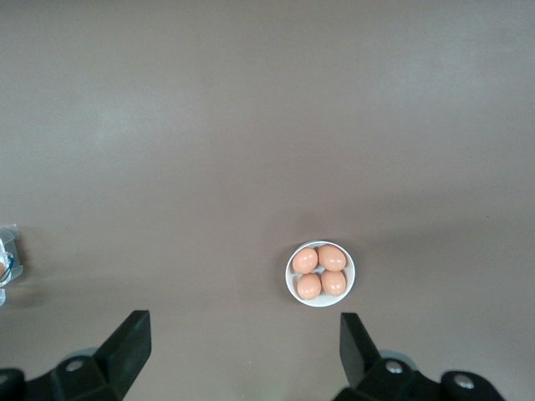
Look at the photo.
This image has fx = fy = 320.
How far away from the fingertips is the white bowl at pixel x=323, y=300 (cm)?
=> 42.6
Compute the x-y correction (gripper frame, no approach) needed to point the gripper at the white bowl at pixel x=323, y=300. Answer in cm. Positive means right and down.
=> (10.9, 15.7)
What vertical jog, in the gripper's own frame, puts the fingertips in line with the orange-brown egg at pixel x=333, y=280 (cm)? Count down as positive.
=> 11.6
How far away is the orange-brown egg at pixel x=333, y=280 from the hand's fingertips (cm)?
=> 40.4
